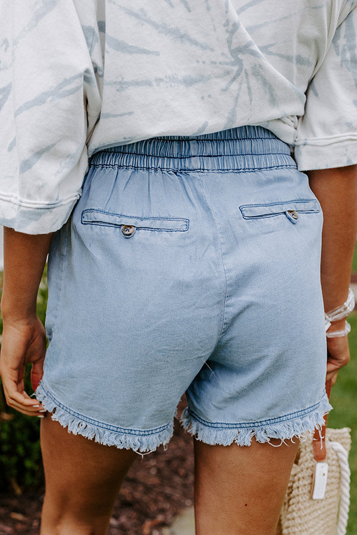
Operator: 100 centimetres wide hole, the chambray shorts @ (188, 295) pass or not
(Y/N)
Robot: Y
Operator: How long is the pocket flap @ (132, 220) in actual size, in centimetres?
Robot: 13.2
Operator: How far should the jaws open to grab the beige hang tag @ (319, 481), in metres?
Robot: 0.023
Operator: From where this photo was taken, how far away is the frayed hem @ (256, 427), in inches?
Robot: 49.5
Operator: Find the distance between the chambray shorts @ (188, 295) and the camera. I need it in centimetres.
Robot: 117.8
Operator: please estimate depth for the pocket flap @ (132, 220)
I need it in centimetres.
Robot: 118.6
